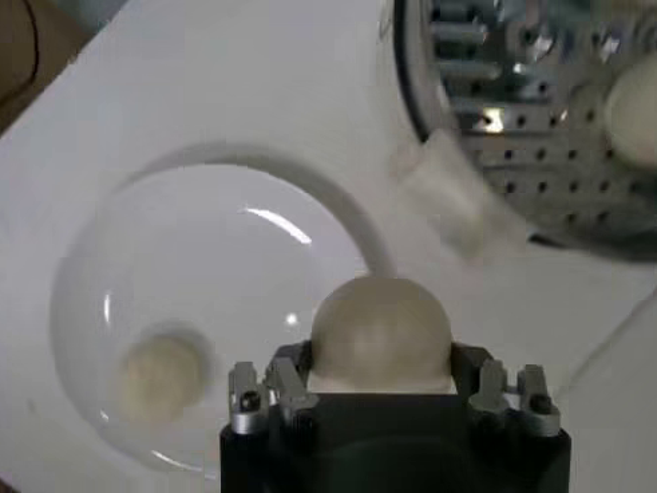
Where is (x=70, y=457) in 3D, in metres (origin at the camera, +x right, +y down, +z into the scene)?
(-0.272, 0.222, 0.479)

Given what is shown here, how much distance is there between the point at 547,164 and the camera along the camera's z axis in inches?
12.13

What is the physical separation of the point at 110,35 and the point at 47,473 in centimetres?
44.9

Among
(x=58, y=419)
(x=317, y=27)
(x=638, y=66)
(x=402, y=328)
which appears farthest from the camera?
(x=58, y=419)

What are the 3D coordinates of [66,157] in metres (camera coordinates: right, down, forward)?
(-0.250, -0.085, 0.436)

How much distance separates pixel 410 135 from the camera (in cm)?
44.4

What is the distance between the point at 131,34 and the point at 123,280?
23.5 cm

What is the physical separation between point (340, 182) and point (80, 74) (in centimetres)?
26.3

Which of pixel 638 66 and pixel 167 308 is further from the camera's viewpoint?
pixel 167 308

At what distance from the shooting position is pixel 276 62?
0.431 meters

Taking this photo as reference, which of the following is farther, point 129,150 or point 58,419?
point 58,419

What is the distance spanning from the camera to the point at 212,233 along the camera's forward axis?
0.446m

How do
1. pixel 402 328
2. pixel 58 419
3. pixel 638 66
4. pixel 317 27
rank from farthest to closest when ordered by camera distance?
pixel 58 419 > pixel 317 27 > pixel 638 66 > pixel 402 328

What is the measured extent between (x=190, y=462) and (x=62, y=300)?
0.692 feet

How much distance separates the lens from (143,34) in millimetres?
423

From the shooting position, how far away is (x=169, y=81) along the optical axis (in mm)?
429

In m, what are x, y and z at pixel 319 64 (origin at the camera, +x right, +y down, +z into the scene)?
(-0.008, -0.178, 0.432)

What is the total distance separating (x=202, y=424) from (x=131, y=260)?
0.187 metres

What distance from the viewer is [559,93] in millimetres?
301

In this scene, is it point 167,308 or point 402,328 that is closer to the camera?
point 402,328

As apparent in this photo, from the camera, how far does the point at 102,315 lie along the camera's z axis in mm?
454

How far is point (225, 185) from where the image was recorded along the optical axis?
0.426 m

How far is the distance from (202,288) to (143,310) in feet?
0.207
